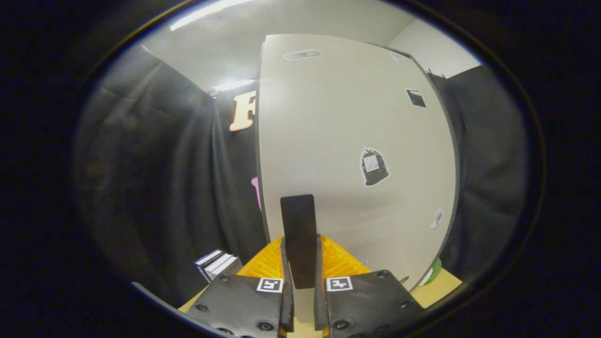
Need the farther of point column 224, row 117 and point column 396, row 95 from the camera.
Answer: point column 224, row 117
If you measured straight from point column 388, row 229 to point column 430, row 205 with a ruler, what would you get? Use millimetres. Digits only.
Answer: 102
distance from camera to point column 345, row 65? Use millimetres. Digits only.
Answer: 186
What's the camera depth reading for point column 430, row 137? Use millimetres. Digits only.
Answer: 192
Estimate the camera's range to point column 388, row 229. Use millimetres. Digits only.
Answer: 188
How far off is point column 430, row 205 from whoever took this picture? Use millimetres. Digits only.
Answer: 196
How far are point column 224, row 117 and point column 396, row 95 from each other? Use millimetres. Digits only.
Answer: 1019
